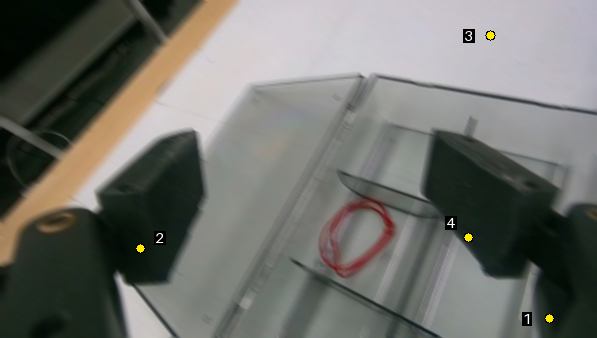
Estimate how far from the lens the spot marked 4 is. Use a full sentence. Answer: The distance from the camera to the spot marked 4 is 3.4 inches.
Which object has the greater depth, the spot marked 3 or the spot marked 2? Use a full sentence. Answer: For the spot marked 3 versus the spot marked 2, the deeper object is the spot marked 3.
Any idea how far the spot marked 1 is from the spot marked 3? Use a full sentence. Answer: Going straight from the spot marked 1 to the spot marked 3 covers 9.5 inches.
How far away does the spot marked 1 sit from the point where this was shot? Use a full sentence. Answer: The image puts the spot marked 1 at a depth of 2.4 inches.
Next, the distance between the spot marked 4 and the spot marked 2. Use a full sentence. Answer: A string stretched from the spot marked 4 to the spot marked 2 would measure 3.4 inches.
